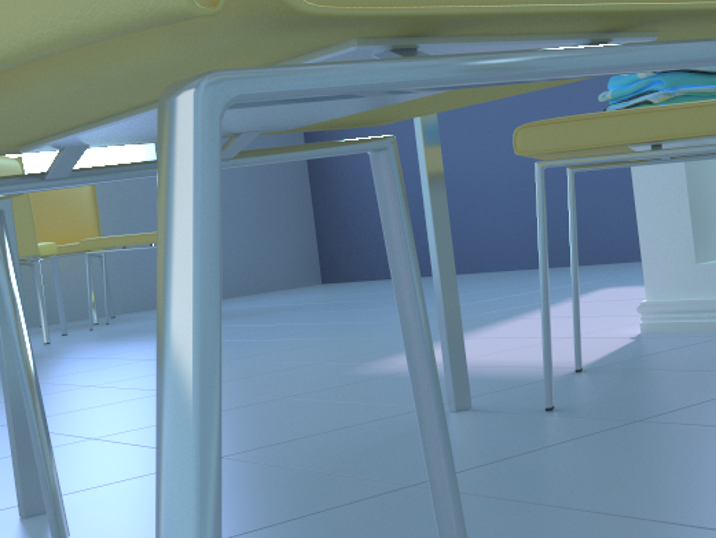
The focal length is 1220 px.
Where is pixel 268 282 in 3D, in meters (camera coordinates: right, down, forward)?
(-0.51, 0.08, 6.90)

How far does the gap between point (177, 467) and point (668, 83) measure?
1376 mm

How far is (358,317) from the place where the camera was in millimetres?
3911

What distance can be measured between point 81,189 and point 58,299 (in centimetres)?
115

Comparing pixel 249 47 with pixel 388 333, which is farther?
pixel 388 333

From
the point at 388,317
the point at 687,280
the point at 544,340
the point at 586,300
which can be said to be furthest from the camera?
the point at 388,317

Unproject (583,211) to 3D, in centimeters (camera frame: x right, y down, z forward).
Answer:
(101, -26, 545)

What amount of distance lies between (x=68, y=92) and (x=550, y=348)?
1206 millimetres

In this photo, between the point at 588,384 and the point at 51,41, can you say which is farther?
the point at 588,384

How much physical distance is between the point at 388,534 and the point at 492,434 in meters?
0.46

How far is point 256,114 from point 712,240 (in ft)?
6.16

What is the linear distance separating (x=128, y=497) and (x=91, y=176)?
29.6 inches

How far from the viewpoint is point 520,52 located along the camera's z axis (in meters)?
0.42

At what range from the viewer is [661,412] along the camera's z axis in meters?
1.51

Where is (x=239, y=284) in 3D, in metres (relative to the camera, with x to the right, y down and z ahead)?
(-0.66, 0.08, 6.79)

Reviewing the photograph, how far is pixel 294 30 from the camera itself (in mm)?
396

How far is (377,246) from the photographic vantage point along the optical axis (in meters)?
6.67

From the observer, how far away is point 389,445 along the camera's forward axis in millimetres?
1505

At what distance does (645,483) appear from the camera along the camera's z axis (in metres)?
1.14

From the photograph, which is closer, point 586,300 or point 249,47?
point 249,47

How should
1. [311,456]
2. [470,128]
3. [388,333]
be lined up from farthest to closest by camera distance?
[470,128] → [388,333] → [311,456]

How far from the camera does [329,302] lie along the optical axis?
16.6 ft

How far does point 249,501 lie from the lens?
1271mm
